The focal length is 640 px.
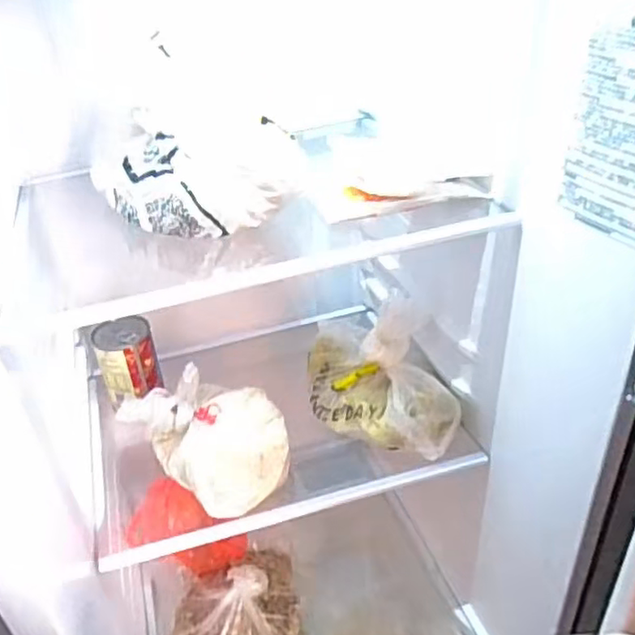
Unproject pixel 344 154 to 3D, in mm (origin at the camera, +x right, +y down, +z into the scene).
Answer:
(25, -160, 647)

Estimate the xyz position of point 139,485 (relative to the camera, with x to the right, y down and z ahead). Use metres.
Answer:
(-0.274, 0.259, 0.956)

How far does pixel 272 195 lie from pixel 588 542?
41.8 centimetres

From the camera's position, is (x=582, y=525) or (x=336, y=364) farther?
(x=336, y=364)

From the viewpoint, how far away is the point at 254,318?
914 mm

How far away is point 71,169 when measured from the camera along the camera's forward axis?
764 millimetres

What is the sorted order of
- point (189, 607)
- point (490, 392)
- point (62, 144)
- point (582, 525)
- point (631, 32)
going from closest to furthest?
point (631, 32), point (582, 525), point (490, 392), point (62, 144), point (189, 607)

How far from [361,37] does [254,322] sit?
386 millimetres

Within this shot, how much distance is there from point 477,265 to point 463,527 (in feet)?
1.278

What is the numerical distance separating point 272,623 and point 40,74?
0.721 meters

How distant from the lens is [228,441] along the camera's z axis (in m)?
0.654

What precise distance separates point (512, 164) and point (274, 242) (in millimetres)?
209

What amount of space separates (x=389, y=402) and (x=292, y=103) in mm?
381

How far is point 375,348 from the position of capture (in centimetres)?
76.0

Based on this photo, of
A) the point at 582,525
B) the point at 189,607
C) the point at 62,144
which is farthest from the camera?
the point at 189,607

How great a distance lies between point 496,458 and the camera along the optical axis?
2.284 feet

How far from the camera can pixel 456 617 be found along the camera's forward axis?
85.4cm

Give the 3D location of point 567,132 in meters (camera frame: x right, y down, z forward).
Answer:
(0.175, -0.130, 0.481)

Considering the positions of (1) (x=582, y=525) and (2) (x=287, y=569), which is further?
(2) (x=287, y=569)

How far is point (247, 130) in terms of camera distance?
630 millimetres

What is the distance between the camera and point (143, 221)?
1.876 feet

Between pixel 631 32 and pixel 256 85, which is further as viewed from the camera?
pixel 256 85

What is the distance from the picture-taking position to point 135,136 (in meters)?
0.613
